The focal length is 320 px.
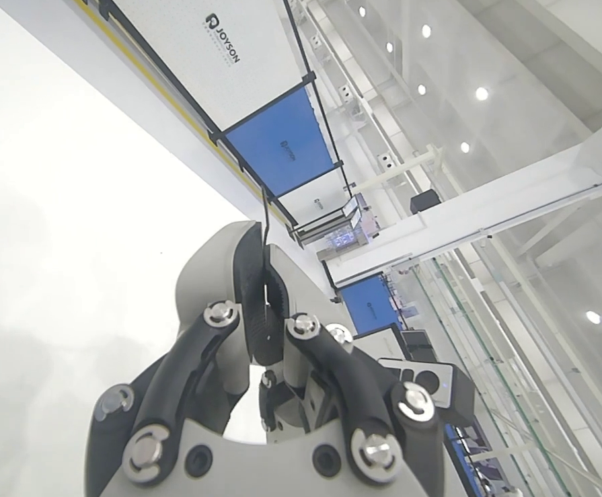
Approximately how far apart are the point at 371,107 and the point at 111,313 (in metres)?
6.559

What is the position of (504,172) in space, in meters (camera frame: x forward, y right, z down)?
(4.602, 2.831, -1.078)

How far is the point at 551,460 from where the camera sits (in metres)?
4.644

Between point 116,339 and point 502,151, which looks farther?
point 502,151

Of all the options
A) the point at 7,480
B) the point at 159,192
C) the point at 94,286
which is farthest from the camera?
the point at 159,192

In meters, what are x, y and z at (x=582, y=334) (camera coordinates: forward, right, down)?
(4.547, 3.810, 1.163)

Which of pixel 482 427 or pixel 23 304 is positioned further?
pixel 482 427

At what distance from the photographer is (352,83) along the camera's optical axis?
5999 mm

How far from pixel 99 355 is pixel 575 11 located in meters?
4.764

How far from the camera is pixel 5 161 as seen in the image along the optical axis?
20.9 centimetres

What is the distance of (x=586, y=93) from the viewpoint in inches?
134.80

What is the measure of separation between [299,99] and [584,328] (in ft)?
16.077

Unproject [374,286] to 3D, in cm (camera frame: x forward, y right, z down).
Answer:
(471.7, 108.2, 56.7)

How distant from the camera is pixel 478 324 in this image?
553.9cm

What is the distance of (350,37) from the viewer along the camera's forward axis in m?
6.171

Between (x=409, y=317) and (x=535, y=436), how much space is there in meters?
2.272

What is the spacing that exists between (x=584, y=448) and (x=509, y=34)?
5.555 metres

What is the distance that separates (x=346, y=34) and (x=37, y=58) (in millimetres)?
7308

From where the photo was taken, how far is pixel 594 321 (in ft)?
14.271

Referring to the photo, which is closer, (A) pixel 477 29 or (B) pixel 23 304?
(B) pixel 23 304

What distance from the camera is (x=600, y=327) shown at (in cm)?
428.3

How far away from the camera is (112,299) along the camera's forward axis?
26.0 centimetres

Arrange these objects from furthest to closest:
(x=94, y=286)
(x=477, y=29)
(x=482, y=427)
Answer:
1. (x=482, y=427)
2. (x=477, y=29)
3. (x=94, y=286)
